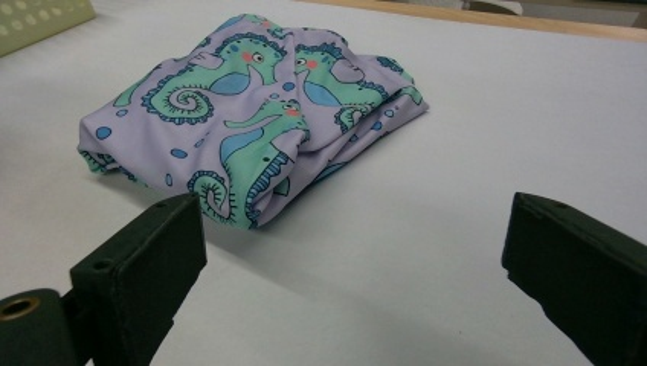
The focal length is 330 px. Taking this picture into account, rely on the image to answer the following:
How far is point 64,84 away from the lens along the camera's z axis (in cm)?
29.9

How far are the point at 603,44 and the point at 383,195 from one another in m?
0.272

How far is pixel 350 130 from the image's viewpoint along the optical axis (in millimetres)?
199

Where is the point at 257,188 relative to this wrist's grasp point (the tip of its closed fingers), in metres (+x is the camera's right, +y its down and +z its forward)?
(-0.038, -0.004, 0.033)

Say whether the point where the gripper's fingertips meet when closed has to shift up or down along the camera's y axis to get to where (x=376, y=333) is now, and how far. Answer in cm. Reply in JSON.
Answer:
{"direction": "down", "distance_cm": 5.5}

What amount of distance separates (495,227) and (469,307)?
0.047 m

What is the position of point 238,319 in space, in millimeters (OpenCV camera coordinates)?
(-36, 59, 142)

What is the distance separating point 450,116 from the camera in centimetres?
23.2

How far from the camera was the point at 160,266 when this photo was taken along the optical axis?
0.234 ft

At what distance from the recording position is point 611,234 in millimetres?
68

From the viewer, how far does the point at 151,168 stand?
16.7cm

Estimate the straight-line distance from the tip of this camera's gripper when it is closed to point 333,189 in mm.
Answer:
78

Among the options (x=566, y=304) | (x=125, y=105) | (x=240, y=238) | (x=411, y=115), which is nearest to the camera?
(x=566, y=304)

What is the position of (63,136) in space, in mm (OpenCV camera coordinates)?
(-192, -34, 243)

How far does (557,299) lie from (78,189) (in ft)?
0.793

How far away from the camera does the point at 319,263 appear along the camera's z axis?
0.520ft

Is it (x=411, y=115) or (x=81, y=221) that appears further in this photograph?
(x=411, y=115)

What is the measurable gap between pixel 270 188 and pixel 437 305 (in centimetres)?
8.9

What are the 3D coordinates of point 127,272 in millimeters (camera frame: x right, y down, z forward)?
(-36, 17, 61)

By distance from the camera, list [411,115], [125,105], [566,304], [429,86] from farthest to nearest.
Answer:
[429,86]
[411,115]
[125,105]
[566,304]

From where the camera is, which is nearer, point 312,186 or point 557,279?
point 557,279

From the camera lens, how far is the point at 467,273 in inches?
5.92

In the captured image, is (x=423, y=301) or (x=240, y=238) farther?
(x=240, y=238)

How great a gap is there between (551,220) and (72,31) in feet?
1.648

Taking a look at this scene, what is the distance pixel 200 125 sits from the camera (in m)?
0.187

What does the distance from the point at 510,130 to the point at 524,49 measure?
127 millimetres

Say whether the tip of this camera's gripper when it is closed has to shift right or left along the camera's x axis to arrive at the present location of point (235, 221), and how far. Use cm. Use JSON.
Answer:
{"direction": "left", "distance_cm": 4.8}
